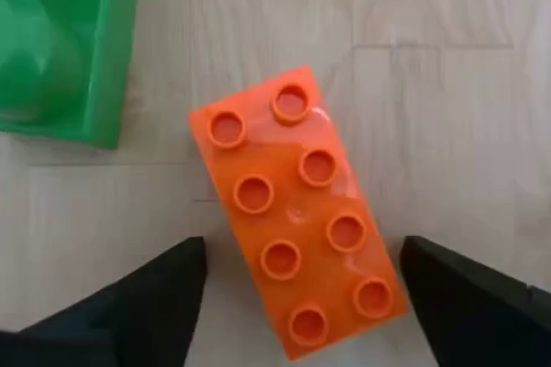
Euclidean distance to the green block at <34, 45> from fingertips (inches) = 3.1
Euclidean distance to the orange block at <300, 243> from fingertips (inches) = 1.0
